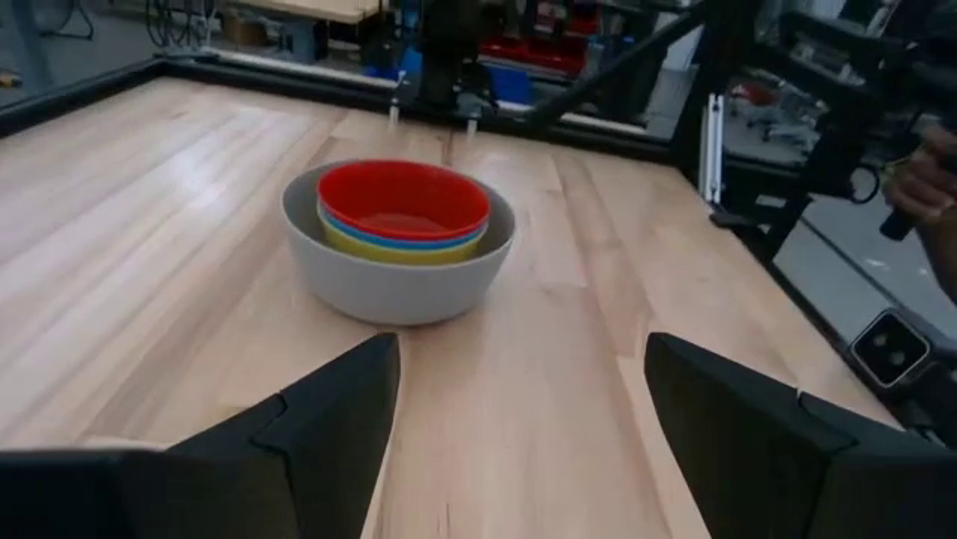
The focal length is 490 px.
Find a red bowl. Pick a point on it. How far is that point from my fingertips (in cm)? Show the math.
Where the fingertips would meet: pixel (527, 359), depth ≈ 11.0 cm
Red bowl: pixel (399, 202), depth ≈ 36.1 cm
Forward = object depth − fingertip depth = 36.1 − 11.0 = 25.1 cm
Right of the fingertips ≈ -7.2 cm
Down from the fingertips ≈ -7.2 cm
Distance = √(forward² + right² + down²) = √(25.1² + (-7.2)² + (-7.2)²) = 27.1 cm
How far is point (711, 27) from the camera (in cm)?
59.8
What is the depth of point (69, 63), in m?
2.591
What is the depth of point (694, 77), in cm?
63.4
